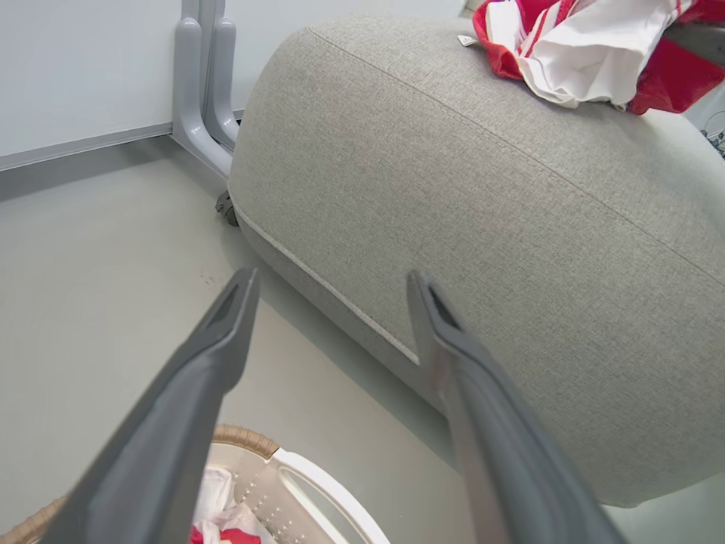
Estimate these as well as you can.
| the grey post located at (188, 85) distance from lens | 0.571 meters |
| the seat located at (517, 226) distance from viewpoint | 0.301 meters |
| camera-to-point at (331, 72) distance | 0.344 meters |
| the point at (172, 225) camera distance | 0.551 meters |
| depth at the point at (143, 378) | 0.378 meters |
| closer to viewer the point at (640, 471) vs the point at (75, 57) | the point at (640, 471) |
